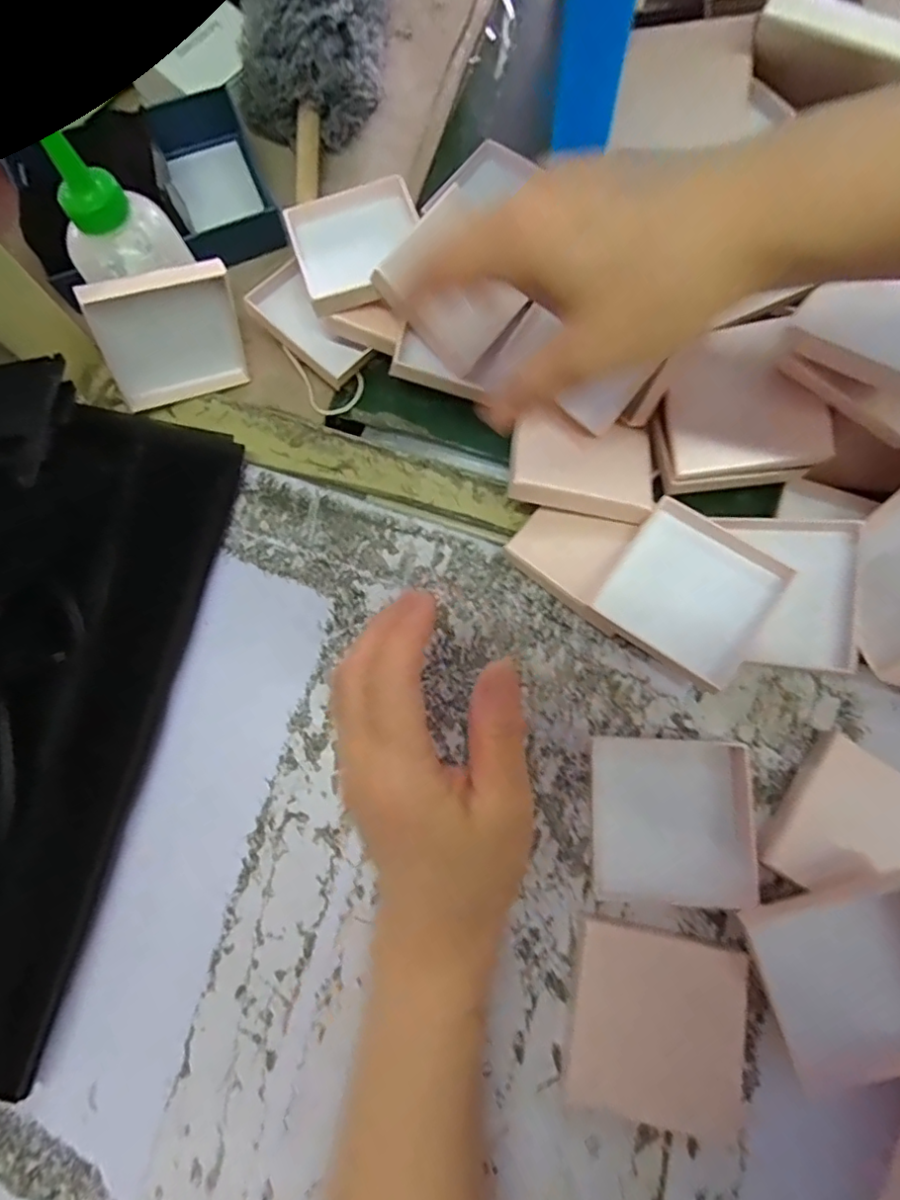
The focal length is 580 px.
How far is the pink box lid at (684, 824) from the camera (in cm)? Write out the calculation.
Edge pixels: (675, 740), (675, 906)
Physical size ≈ 8.2 cm
Size in pixels = 906 - 740 = 166 px
Depth = focal length · physical size / size in pixels = 580 · 8.2 / 166 = 28.7 cm
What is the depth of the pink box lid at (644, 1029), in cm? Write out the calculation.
Edge pixels: (659, 932), (659, 1130)
Physical size ≈ 9.0 cm
Size in pixels = 1130 - 932 = 198 px
Depth = focal length · physical size / size in pixels = 580 · 9.0 / 198 = 26.4 cm
